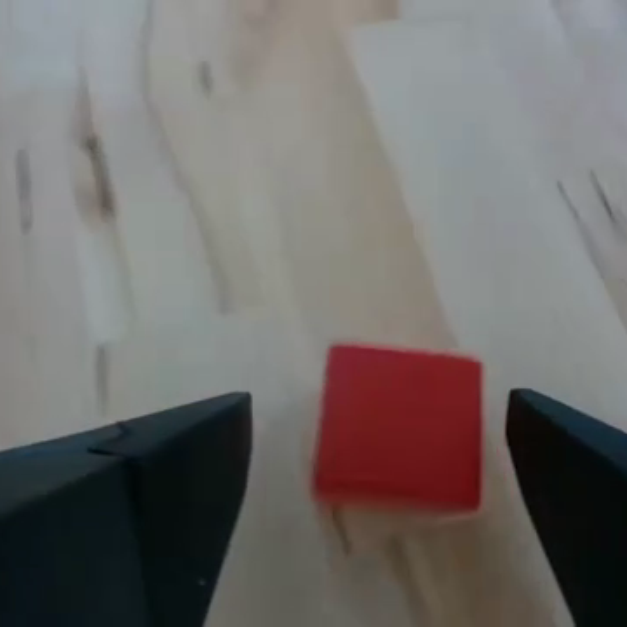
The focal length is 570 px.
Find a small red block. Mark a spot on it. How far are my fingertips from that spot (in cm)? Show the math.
Where the fingertips would meet: pixel (380, 418), depth: about 11.0 cm
Small red block: pixel (397, 458), depth: about 10.6 cm
Forward = object depth - fingertip depth = 10.6 - 11.0 = -0.4 cm
Right of the fingertips: about 0.3 cm
Down from the fingertips: about 0.7 cm
Distance = sqrt(forward^2 + right^2 + down^2) = sqrt((-0.4)^2 + 0.3^2 + 0.7^2) = 0.9 cm
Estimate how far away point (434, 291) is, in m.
0.146
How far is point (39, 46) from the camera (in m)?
0.175
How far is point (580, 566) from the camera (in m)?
0.082
